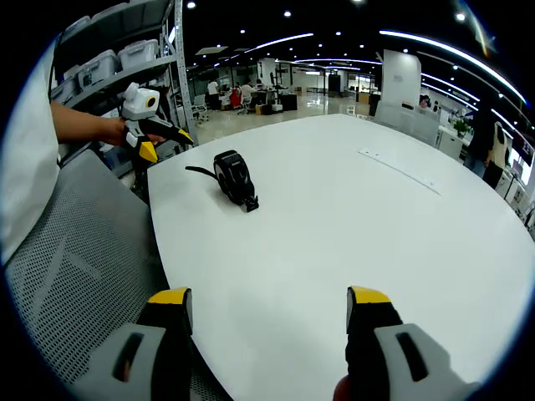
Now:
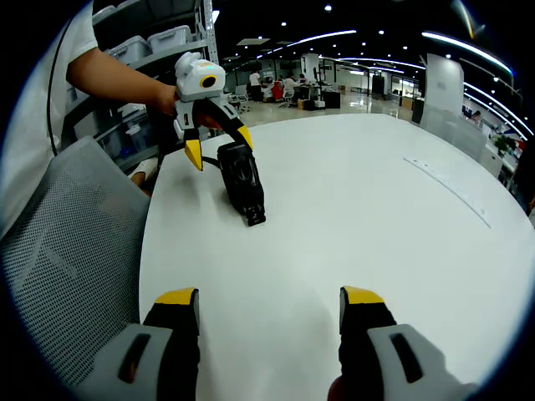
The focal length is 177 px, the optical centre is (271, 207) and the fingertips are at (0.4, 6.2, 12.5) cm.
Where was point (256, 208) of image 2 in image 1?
[250, 198]
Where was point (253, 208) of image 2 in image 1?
[248, 199]
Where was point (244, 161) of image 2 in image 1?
[240, 165]
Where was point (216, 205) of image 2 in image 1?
[215, 202]
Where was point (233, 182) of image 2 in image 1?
[232, 181]
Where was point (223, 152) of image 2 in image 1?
[219, 160]
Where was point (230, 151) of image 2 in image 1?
[225, 159]
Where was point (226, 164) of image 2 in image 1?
[225, 168]
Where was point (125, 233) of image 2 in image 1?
[135, 236]
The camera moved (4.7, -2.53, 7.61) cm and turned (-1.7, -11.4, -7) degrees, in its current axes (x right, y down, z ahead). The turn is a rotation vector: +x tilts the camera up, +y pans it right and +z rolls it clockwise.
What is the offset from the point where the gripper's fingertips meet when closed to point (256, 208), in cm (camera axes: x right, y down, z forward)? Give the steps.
Match in image 1: (250, 198)
Lens distortion: small
Corrected for the turn = (250, 198) rotated by (1.7, 11.4, 7) degrees = (287, 192)
Parallax in x = 287 − 256 = 31 px
Pixels from centre = 287 − 271 = 16 px
Depth = (focal length × move right − pixels from centre × move ahead) ÷ parallax = (177 × 4.7 − 16 × 7.61) ÷ 31 = (831.9 − 121.76) ÷ 31 = 710.14 ÷ 31 = 22.9 cm
Right of the camera = (x − centre x) × depth ÷ focal length = (256 − 271) × 22.9 ÷ 177 = -1.9 cm
Down from the camera = (y − centre y) × depth ÷ focal length = (208 − 207) × 22.9 ÷ 177 = 0.1 cm
Offset = (right, down, depth) − fingertips = (-1.9, 0.1, 22.9) − (0.4, 6.2, 12.5) = (-2.3, -6.1, 10.4) cm
If I closed now, would that point be between the fingertips? no
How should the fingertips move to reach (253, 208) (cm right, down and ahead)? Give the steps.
Match in image 1: (248, 199)
Lens distortion: small
Corrected for the turn = (248, 199) rotated by (1.7, 11.4, 7) degrees = (285, 193)
Parallax in x = 285 − 253 = 32 px
Pixels from centre = 285 − 271 = 14 px
Depth = (focal length × move right − pixels from centre × move ahead) ÷ parallax = (177 × 4.7 − 14 × 7.61) ÷ 32 = (831.9 − 106.54) ÷ 32 = 725.36 ÷ 32 = 22.7 cm
Right of the camera = (x − centre x) × depth ÷ focal length = (253 − 271) × 22.7 ÷ 177 = -2.3 cm
Down from the camera = (y − centre y) × depth ÷ focal length = (208 − 207) × 22.7 ÷ 177 = 0.1 cm
Offset = (right, down, depth) − fingertips = (-2.3, 0.1, 22.7) − (0.4, 6.2, 12.5) = (-2.7, -6.1, 10.2) cm
If I closed now, would that point be between the fingertips? no
